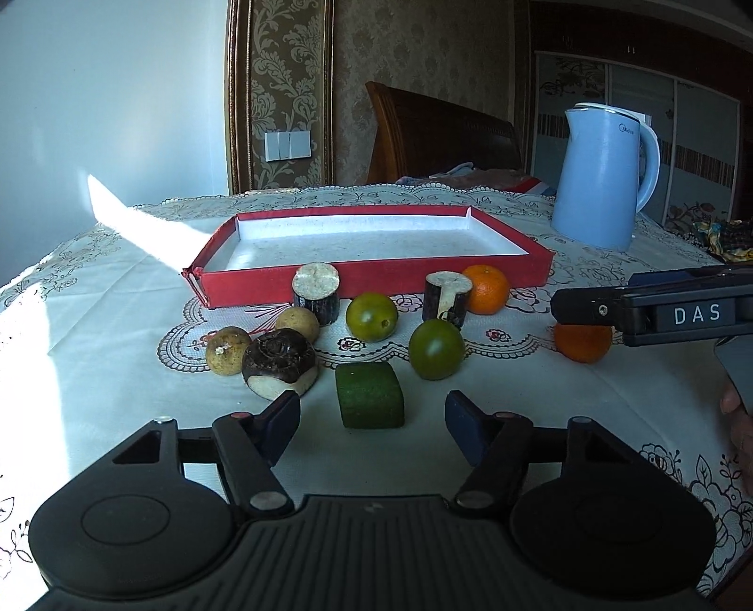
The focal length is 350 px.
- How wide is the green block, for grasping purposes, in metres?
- The green block is approximately 0.029 m in width.
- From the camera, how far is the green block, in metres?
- The z-distance from the camera to the green block is 0.153 m.
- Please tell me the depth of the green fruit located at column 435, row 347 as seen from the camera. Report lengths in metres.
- The green fruit located at column 435, row 347 sits 0.189 m from the camera.
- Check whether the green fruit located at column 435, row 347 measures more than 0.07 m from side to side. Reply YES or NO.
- NO
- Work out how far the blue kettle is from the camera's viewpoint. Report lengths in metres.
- Relative to the camera, the blue kettle sits at a depth of 0.437 m.
